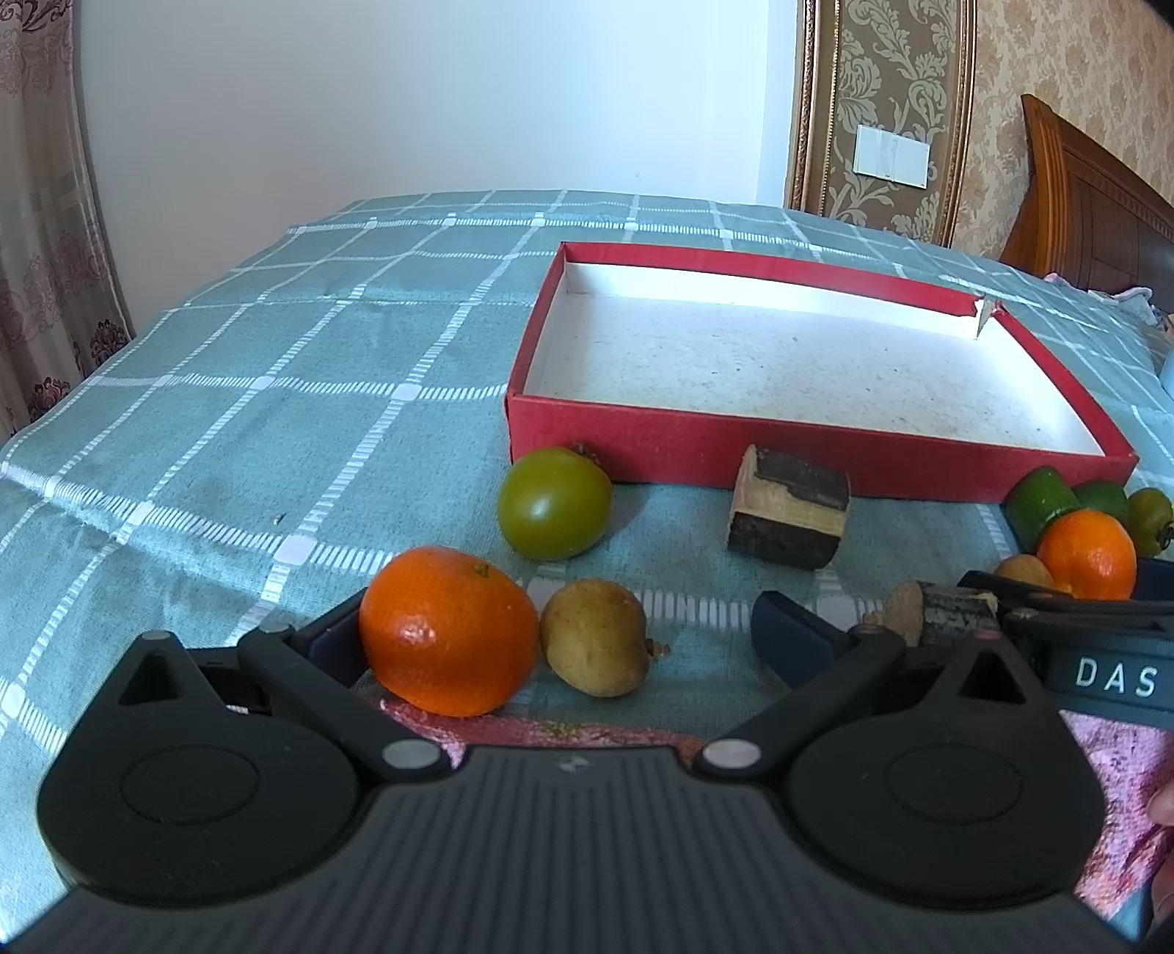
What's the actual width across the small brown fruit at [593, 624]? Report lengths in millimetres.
24 mm.
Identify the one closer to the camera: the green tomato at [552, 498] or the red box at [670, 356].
The green tomato.
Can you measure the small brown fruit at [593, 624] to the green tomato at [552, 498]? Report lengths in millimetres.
43 mm.
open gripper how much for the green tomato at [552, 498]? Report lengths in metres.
0.033 m.
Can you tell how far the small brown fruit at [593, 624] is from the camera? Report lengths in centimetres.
12.3 cm.
